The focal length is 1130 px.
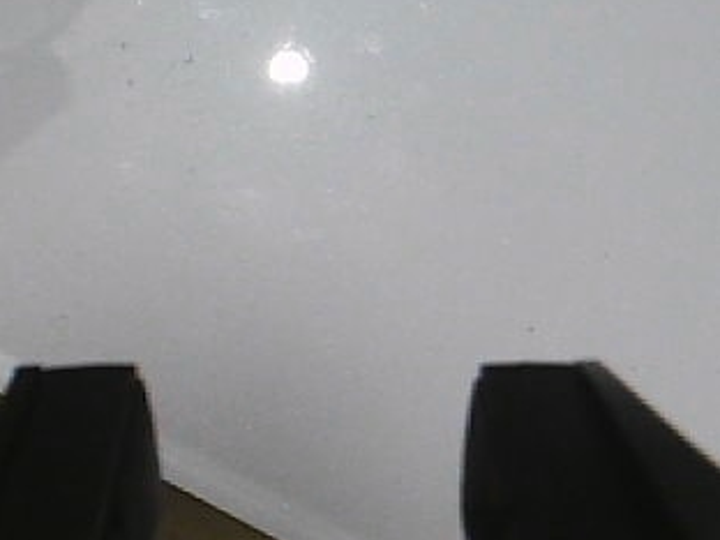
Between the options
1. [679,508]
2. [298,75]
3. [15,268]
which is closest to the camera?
[679,508]

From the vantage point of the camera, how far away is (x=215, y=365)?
34.0 cm

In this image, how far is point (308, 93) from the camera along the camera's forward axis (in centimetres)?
38.3

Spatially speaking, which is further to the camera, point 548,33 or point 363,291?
point 548,33

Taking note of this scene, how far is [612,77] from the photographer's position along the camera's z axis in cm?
39.5

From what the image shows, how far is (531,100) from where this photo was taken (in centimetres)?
38.9

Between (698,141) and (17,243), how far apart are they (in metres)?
0.225

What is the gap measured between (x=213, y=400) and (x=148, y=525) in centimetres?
23.0

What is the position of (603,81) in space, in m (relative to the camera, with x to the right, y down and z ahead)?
(0.084, -0.065, 0.394)

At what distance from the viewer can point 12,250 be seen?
350 millimetres

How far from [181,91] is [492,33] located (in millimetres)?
112

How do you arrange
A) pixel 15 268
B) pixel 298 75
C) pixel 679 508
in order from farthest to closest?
1. pixel 298 75
2. pixel 15 268
3. pixel 679 508

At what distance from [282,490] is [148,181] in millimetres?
107

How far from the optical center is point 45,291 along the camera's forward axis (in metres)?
0.345

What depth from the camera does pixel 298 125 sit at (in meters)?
0.377

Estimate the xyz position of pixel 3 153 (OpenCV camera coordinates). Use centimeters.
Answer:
(-11.6, -3.8, 36.3)

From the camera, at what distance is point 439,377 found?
0.345 m

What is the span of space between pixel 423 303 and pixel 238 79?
10.0 centimetres

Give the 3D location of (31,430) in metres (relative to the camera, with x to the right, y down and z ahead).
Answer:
(-0.028, 0.014, 0.097)

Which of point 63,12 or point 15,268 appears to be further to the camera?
point 63,12

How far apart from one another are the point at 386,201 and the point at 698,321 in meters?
0.101

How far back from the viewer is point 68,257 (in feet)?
1.150
